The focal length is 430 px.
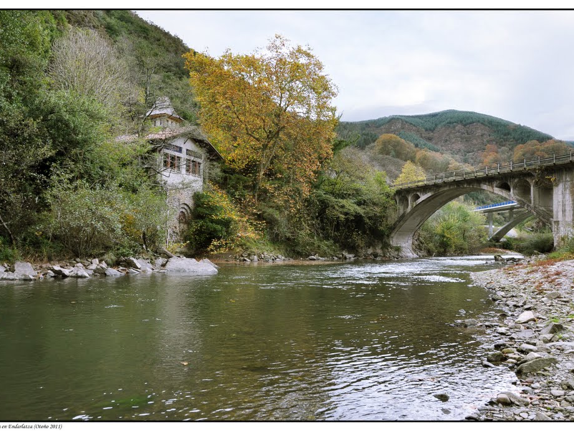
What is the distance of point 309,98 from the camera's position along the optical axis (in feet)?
81.6

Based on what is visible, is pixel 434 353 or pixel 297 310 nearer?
pixel 434 353

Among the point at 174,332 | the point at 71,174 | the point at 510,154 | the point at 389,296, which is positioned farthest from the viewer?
the point at 510,154

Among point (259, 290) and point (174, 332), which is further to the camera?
point (259, 290)

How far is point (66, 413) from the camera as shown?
311cm

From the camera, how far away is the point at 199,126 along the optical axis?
29.5 metres

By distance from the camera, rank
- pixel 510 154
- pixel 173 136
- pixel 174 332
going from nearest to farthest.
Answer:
pixel 174 332, pixel 173 136, pixel 510 154

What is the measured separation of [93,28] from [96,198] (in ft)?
90.4

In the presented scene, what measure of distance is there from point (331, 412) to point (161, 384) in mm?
1510

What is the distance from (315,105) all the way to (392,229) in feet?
52.3

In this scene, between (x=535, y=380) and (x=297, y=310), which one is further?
(x=297, y=310)

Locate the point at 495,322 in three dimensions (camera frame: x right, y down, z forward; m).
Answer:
(3.23, 1.65, 6.71)

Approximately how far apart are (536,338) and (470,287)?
22.5 feet

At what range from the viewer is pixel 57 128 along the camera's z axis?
46.6 ft

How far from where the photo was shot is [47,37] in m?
22.3

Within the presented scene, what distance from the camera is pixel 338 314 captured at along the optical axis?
24.5 ft

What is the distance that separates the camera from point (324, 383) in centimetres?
389

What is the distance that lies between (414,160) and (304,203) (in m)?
47.3

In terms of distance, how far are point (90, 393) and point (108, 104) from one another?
1877 cm

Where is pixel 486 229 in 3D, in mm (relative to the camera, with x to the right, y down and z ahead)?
(23621, 1620, 51217)

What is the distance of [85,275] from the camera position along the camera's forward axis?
12.2 metres

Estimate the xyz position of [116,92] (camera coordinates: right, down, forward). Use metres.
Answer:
(-8.79, -6.34, 22.22)

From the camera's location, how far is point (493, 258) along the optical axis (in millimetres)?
31908
